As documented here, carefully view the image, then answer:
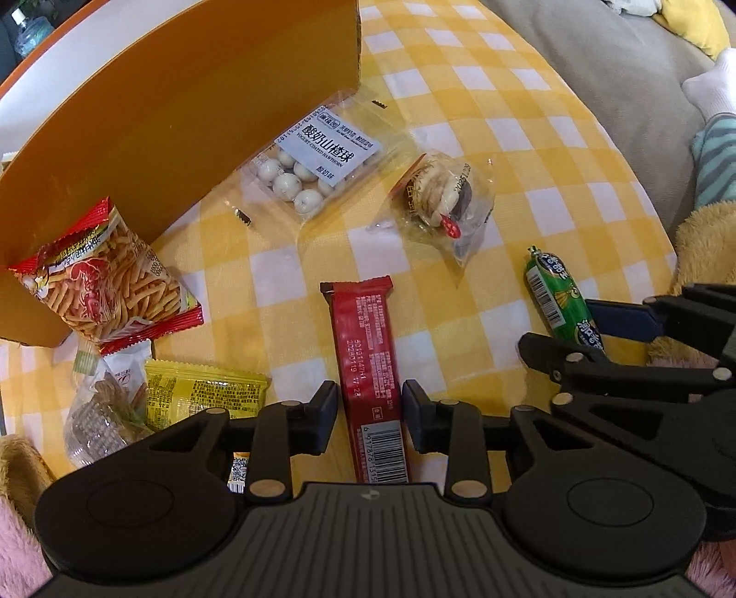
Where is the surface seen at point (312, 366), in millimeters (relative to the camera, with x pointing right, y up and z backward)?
(-29, -29, -167)

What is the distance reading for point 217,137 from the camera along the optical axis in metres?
0.16

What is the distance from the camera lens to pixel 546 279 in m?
0.16

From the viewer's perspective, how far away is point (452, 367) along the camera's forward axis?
0.17 meters

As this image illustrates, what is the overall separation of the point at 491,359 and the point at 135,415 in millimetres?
183

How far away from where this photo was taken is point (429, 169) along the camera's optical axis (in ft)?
0.54

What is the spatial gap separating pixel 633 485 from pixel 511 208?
0.17 m

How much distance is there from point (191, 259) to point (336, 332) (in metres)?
0.10

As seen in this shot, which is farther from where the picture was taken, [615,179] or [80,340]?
[615,179]

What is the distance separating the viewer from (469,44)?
0.741 feet

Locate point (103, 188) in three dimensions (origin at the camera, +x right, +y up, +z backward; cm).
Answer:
(-13.1, 5.8, -12.3)

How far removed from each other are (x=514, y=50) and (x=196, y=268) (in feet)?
1.04

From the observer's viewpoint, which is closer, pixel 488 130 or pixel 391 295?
pixel 391 295

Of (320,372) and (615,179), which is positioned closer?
(320,372)

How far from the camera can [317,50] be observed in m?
0.15

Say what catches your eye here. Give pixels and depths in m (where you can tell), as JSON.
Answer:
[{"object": "clear-wrapped sandwich biscuit", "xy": [441, 202]}, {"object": "long red snack bar", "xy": [368, 363], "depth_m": 0.151}, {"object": "large orange cardboard box", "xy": [175, 106], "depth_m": 0.122}, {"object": "yellow packet", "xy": [207, 395], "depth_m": 0.150}, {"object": "yellow-and-white checked cloth", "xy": [483, 115], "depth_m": 0.202}, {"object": "crumpled clear wrapper", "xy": [101, 414]}]

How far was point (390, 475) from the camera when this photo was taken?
0.14 m

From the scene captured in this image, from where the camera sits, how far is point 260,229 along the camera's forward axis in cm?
18.2
